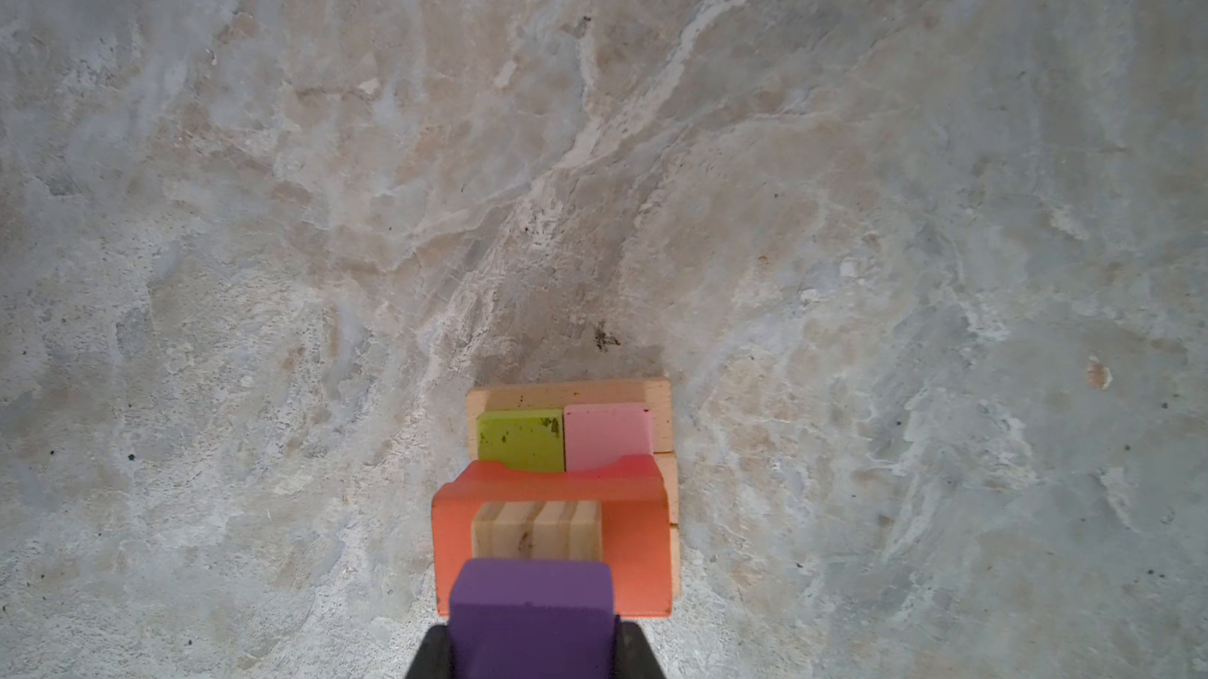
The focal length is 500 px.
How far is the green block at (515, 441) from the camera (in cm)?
17.1
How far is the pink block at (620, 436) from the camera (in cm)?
16.5
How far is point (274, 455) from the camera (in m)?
0.213
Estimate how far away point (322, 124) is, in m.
0.202
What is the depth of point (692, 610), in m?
0.199
